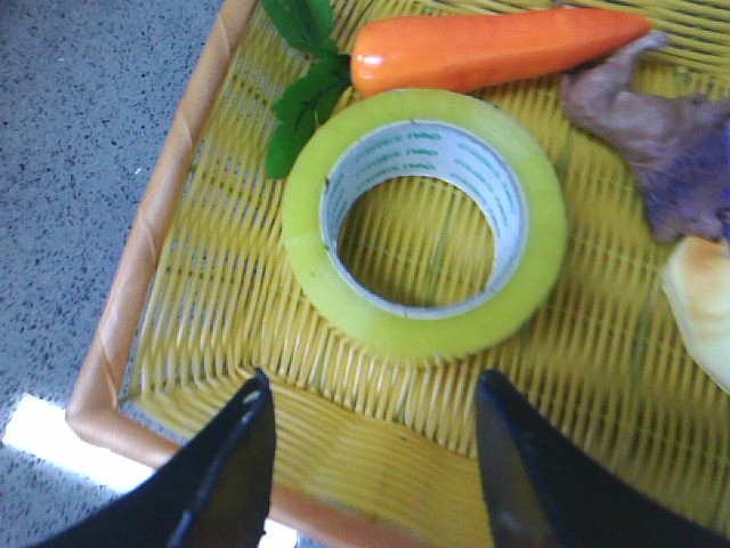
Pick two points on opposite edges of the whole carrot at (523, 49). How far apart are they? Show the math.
Actual size ≈ 12.9 cm
Endpoints: (352, 59), (627, 43)
Size in pixels = sqrt((627 - 352)^2 + (59 - 43)^2) = 275 px
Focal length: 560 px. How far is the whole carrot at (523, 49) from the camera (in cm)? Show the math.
Depth = focal length * actual size / size in pixels = 560 * 12.9 / 275 = 26.3 cm
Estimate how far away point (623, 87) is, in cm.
25.8
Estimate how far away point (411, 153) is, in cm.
25.6
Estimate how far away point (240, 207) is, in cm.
24.9
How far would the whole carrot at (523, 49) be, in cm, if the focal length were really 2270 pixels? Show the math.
Depth = focal length * actual size / size in pixels = 2270 * 12.9 / 275 = 106.5 cm
